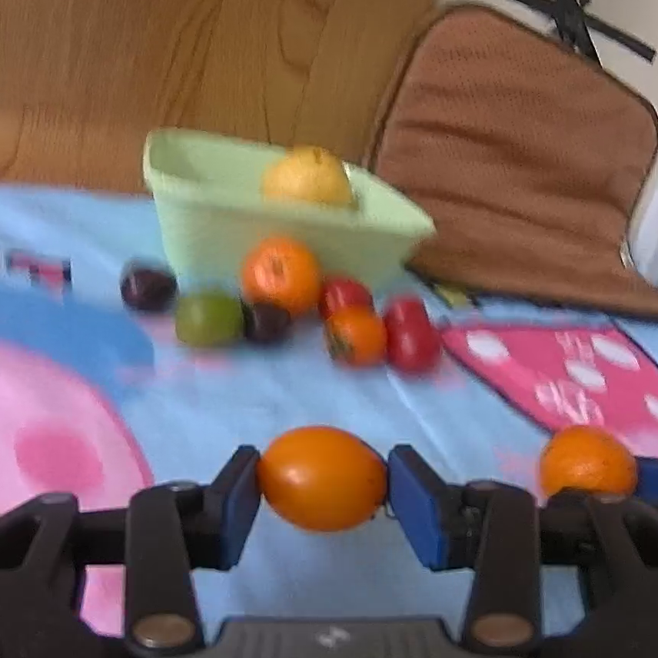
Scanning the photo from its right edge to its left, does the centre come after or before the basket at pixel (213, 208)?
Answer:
before
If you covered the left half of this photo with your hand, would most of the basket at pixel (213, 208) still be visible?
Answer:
no
